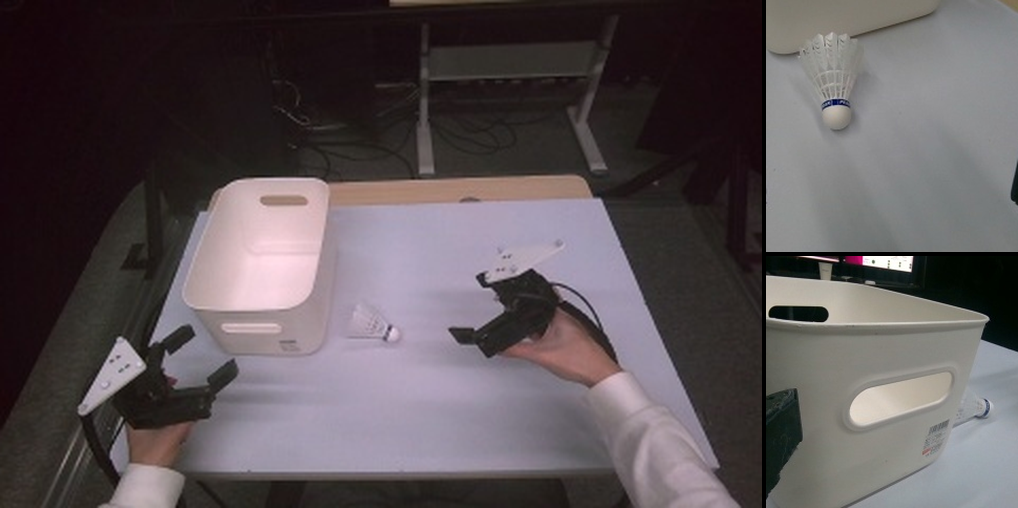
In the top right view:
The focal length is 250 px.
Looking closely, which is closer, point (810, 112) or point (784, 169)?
point (784, 169)

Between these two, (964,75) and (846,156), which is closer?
(846,156)

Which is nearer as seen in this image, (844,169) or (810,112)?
(844,169)

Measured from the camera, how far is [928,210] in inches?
7.85

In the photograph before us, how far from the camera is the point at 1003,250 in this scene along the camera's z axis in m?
0.188

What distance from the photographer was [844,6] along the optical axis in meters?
0.265

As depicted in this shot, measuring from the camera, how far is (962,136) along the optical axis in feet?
0.799

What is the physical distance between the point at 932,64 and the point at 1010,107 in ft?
0.306

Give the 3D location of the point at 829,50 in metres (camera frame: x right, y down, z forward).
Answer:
(-0.056, -0.068, 0.224)

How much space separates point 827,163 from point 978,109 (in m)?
0.158

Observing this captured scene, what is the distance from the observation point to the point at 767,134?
0.738ft

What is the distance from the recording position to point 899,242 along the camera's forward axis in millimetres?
184

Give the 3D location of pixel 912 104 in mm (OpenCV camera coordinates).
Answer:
(20, -22, 260)

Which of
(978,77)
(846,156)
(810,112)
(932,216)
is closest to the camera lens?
(932,216)

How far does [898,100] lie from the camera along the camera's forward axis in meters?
0.262

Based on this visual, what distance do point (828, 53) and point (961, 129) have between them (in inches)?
5.59

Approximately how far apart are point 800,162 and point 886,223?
0.290 ft

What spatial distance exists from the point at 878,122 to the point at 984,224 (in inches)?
4.82

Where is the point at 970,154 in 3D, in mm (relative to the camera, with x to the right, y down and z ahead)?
(68, 25, 232)

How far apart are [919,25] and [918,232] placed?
0.852 ft

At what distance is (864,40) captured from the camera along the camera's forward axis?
0.315 meters

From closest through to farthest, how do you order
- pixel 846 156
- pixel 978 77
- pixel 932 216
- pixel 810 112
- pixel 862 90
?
pixel 932 216 < pixel 846 156 < pixel 810 112 < pixel 862 90 < pixel 978 77

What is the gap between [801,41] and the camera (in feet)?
0.884
